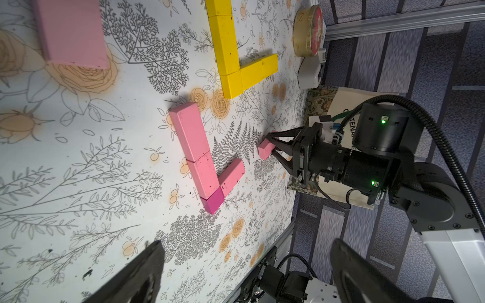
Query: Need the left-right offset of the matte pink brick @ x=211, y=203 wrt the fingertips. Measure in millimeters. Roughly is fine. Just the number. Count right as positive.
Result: -48
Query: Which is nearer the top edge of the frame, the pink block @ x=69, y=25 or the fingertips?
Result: the pink block @ x=69, y=25
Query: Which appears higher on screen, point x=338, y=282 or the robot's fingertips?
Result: the robot's fingertips
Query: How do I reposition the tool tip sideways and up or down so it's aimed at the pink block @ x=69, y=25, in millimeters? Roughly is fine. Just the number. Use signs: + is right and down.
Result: (-110, -105)
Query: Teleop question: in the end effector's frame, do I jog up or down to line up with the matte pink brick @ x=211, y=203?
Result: down
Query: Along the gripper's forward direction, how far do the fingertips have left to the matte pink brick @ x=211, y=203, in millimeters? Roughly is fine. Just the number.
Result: 124
